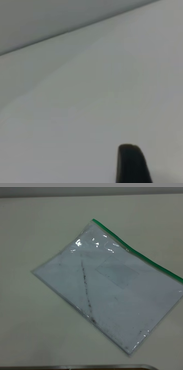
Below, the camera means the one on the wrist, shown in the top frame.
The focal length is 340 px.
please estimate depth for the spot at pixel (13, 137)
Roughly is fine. Estimated at 72 cm.
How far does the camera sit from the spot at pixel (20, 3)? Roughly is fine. Somewhere near 66 cm.
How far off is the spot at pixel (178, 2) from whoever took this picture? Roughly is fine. Maybe 72 cm.
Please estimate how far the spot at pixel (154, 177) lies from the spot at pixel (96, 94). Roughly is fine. Around 20 cm.
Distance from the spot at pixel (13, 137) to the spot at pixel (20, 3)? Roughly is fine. About 28 cm apart.
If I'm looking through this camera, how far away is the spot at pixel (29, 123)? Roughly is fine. It's about 73 cm away.
